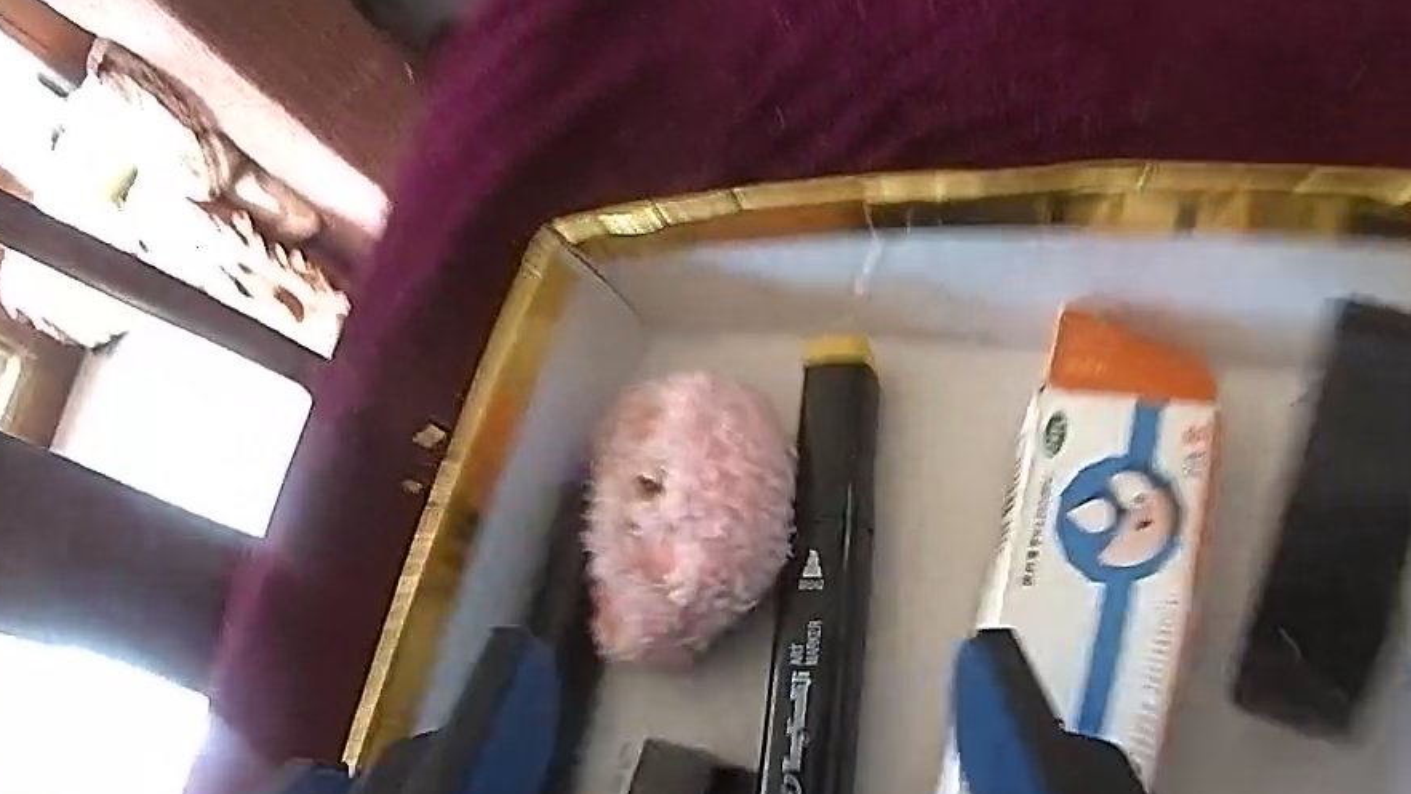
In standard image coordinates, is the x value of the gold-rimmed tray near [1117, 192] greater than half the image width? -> Yes
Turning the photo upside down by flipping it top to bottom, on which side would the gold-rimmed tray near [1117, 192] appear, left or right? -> Right
